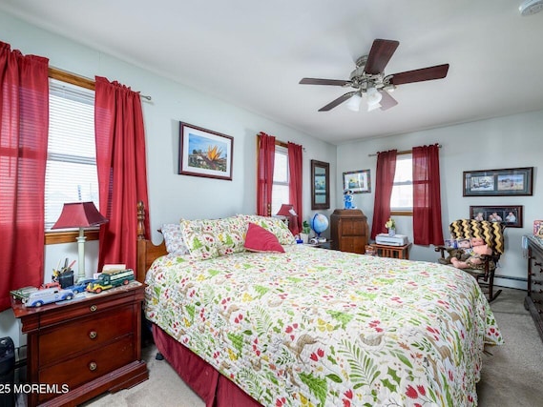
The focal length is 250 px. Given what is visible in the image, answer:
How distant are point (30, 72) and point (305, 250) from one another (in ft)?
8.83

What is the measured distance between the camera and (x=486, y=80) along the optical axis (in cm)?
257

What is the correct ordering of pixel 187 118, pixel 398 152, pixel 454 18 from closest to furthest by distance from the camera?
pixel 454 18, pixel 187 118, pixel 398 152

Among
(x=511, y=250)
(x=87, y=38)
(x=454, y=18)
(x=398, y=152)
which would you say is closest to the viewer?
(x=454, y=18)

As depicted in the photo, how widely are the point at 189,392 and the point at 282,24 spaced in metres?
2.70

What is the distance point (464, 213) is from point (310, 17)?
3.89 meters

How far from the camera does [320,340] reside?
102cm

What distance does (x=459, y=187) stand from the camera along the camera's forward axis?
402 centimetres

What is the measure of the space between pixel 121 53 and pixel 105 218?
149cm

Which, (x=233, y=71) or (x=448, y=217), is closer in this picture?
(x=233, y=71)

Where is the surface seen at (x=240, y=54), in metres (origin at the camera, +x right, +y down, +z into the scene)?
(-0.27, -1.33, 2.26)

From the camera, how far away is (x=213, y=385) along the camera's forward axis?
5.01 feet

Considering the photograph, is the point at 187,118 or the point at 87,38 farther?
the point at 187,118

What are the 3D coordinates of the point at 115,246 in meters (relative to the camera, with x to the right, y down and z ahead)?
(-1.31, 0.36, 2.18)

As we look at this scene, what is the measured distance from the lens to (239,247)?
2.49m

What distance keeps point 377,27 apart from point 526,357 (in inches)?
115

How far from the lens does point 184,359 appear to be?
5.94ft

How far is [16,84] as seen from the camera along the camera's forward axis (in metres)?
1.80

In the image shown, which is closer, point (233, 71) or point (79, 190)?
point (79, 190)

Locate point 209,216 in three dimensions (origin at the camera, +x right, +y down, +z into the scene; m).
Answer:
(-0.74, 0.16, 3.06)

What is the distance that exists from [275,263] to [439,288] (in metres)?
1.16

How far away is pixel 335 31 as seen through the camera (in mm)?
1907

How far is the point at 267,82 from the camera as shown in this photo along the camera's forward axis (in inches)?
108
